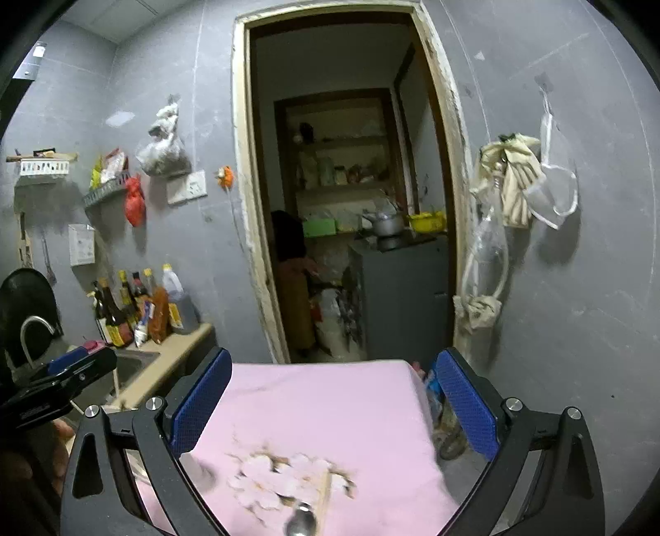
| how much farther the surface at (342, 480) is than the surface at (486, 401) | 210 mm |
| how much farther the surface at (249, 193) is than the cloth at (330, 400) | 307 mm |
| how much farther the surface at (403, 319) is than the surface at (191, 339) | 496 mm |
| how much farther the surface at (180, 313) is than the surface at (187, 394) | 687 mm |
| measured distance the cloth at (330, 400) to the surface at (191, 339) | 553 mm |
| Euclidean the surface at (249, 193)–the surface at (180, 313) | 474 mm |
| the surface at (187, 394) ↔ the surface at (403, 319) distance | 1252 mm |
